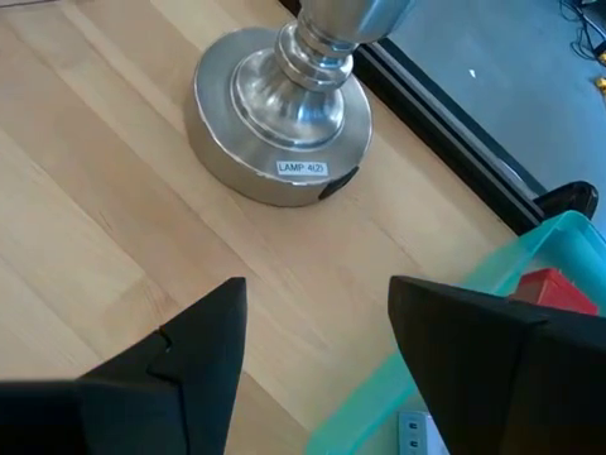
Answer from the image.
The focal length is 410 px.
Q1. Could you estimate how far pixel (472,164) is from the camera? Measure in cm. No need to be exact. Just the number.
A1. 35

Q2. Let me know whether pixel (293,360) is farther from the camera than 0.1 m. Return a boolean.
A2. True

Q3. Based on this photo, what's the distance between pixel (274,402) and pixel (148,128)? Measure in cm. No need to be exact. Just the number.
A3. 19

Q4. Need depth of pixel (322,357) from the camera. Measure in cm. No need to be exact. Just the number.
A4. 26

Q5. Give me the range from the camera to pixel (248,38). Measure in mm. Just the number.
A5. 280

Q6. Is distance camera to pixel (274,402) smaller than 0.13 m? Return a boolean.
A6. False

